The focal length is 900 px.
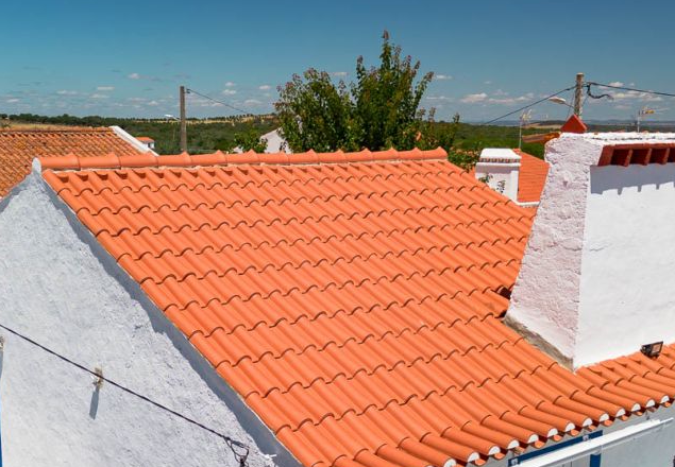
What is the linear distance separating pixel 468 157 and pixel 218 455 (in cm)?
2027

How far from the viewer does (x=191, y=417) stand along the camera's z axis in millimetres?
7655

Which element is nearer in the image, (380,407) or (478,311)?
(380,407)

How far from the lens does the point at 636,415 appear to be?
9028mm

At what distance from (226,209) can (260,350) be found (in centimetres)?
280

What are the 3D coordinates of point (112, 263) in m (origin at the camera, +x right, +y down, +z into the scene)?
(-2.18, 0.29, 8.58)

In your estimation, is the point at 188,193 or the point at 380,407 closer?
the point at 380,407

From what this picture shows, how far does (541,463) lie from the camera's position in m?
7.85

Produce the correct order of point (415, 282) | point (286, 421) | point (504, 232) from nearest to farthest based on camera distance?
point (286, 421), point (415, 282), point (504, 232)

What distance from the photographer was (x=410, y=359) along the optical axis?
335 inches

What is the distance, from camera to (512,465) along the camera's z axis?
25.8 feet

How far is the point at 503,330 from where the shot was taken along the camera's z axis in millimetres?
9554

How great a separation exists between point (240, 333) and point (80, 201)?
2.51m

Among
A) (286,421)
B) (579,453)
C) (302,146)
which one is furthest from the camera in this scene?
(302,146)

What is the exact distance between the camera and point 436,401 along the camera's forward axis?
7987 millimetres

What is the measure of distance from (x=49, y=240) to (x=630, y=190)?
6053 mm

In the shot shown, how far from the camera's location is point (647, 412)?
9.19 meters

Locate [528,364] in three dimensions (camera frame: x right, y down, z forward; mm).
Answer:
(1879, 1305, 9069)

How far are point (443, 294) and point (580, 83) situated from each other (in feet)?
51.6

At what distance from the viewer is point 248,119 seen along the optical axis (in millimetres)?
33768

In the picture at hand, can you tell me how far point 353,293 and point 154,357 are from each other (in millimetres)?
2276

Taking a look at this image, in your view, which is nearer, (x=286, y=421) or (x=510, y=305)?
(x=286, y=421)

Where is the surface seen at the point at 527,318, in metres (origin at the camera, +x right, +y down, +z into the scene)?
(1.96, 0.90, 9.54)
